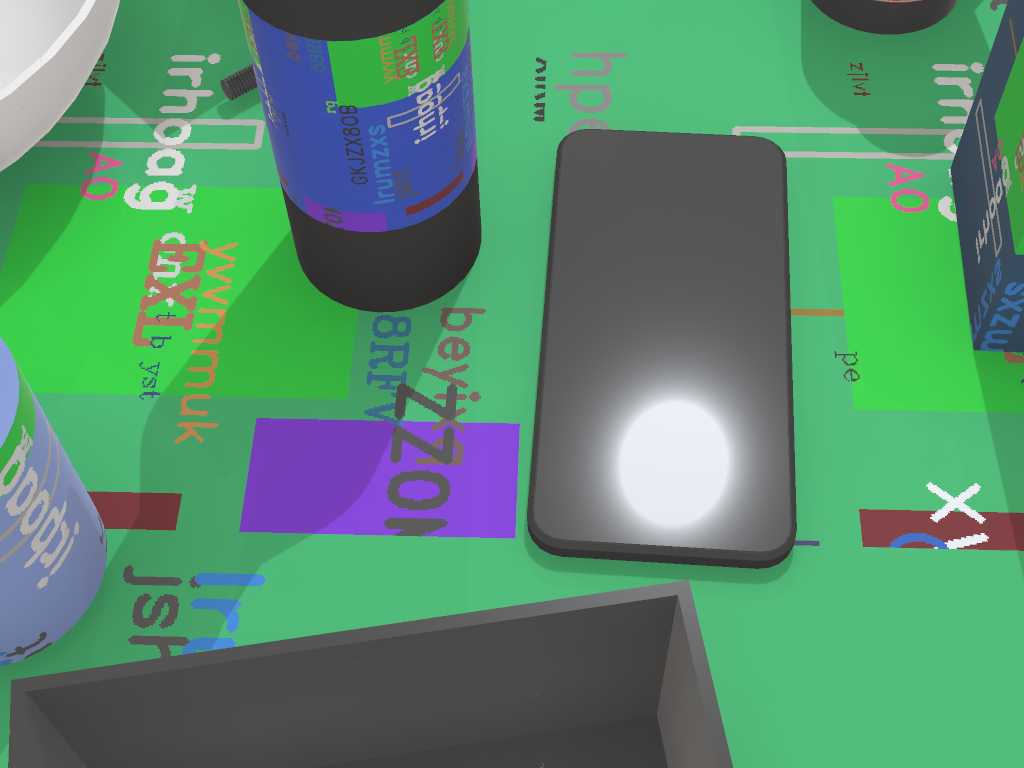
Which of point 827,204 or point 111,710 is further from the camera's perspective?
point 827,204

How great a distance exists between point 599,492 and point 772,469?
0.05 m

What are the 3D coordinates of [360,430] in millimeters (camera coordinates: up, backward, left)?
(-14, -439, 45)

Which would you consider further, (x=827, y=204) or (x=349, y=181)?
(x=827, y=204)

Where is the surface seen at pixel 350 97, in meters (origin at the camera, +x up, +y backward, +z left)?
(0.074, -0.382, 0.042)

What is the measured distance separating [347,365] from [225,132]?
0.11 meters

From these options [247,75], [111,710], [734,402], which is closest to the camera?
[111,710]

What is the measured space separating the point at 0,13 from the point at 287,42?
0.21m

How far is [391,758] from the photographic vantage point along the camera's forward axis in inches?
15.02

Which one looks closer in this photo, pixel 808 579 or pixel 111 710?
pixel 111 710

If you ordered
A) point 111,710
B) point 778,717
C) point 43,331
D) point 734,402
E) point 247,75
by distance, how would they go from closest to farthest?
1. point 111,710
2. point 778,717
3. point 734,402
4. point 43,331
5. point 247,75

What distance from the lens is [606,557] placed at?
411 mm

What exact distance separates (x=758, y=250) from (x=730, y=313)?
0.03 meters

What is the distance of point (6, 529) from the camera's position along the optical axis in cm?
35.1

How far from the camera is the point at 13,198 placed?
490mm

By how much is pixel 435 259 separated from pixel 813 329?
0.12m

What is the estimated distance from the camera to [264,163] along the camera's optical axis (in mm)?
496

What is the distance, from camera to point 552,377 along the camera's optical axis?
17.22 inches

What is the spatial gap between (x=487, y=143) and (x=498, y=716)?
209 millimetres

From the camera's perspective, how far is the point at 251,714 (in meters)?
0.34

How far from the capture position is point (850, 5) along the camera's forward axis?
1.696 ft

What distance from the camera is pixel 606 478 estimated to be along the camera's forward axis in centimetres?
41.9

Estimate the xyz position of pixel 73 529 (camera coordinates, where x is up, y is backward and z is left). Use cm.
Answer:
(-3.8, -38.2, 11.3)
